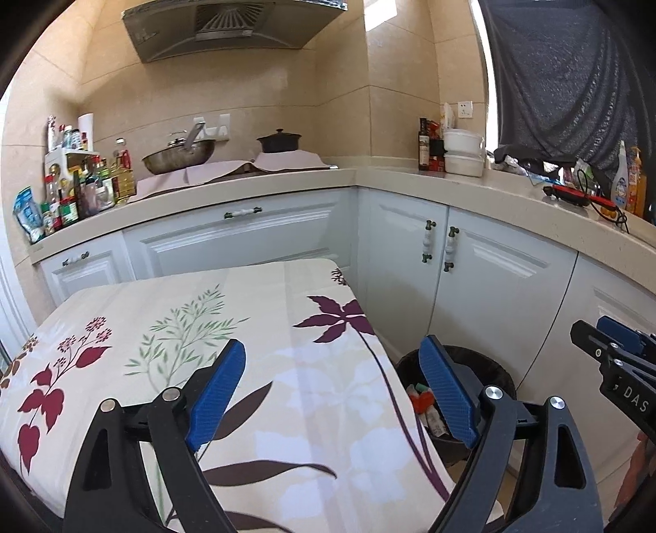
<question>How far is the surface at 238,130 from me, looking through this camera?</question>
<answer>It's 106.1 centimeters away.</answer>
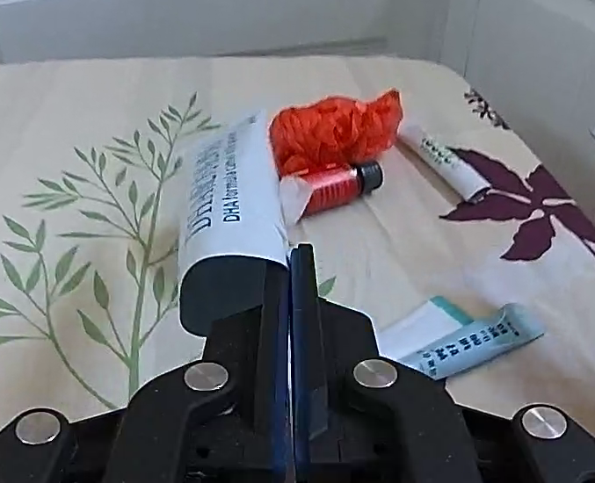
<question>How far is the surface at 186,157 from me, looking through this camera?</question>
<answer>It's 34.1 centimeters away.</answer>
